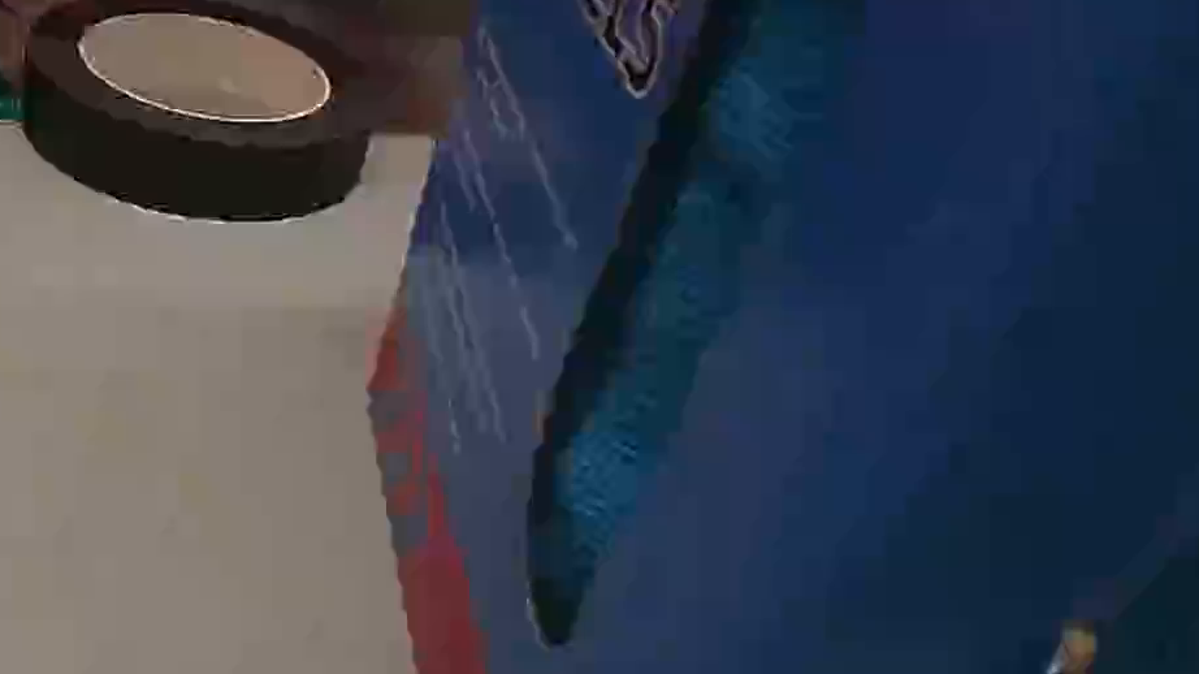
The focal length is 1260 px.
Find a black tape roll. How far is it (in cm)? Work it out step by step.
Location: (168, 113)
Edges: (26, 70), (366, 146)
Size in the image = √((366 − 26)² + (146 − 70)²) = 348 px
Physical size ≈ 10.2 cm
Depth = focal length × physical size ÷ size in the image = 1260 × 10.2 ÷ 348 = 36.9 cm
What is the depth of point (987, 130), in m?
0.11
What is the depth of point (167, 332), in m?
0.32
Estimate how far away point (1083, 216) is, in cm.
10.1
